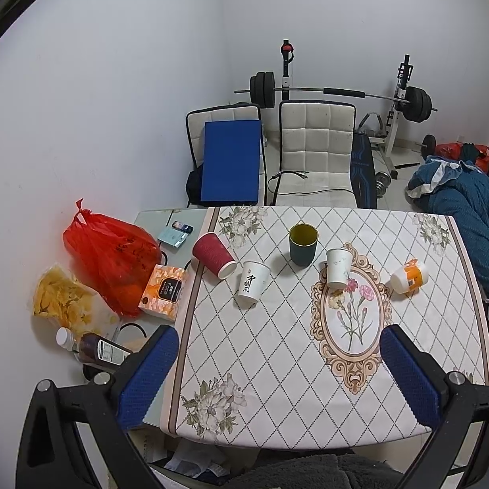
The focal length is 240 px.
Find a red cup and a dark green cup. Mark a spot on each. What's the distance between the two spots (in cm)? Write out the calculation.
Red cup: at (209, 251), depth: about 61.2 cm
Dark green cup: at (302, 236), depth: about 62.6 cm
Difference across the image: about 24.1 cm
Depth difference = 62.6 - 61.2 = 1.4 cm
Straight-line distance = sqrt(difference across the image^2 + depth difference^2) = sqrt(24.1^2 + 1.4^2) = 24.1 cm
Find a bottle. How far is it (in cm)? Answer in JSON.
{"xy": [95, 351], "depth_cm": 37.4}
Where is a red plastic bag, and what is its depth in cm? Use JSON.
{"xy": [119, 256], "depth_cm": 53.2}
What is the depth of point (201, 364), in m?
0.520
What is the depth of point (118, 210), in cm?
69.3
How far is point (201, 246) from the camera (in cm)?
61.5
